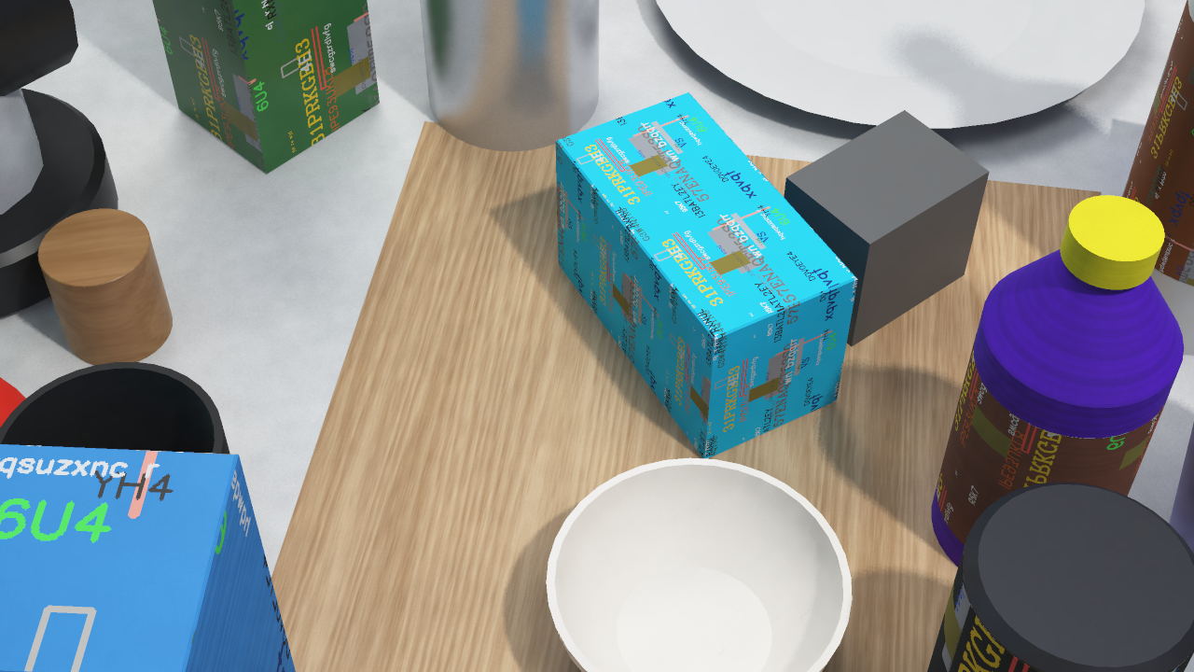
> need distance the block at (x=893, y=215) to the bowl at (x=698, y=574)
16.9 centimetres.
> Estimate the distance between the camera and the cylinder at (x=106, y=286).
66.6 centimetres.
> Along the viewing direction, how far away is the surface at (x=1092, y=230)?
52.6 centimetres.
> What distance separates the surface at (x=1092, y=230) from the surface at (x=317, y=119)?
39.6 centimetres.
> Calculate the distance from the surface at (x=1186, y=275) to the cylinder at (x=106, y=286).
43.9 centimetres.
> Depth estimate for the block at (x=893, y=215), please.
67.3 centimetres.
> Which of these is closer to the viewer: the surface at (x=317, y=119) or the bowl at (x=698, y=574)?
The bowl at (x=698, y=574).
> How far into the scene is the box at (x=701, y=273), counting from the camera?
63.4 centimetres.
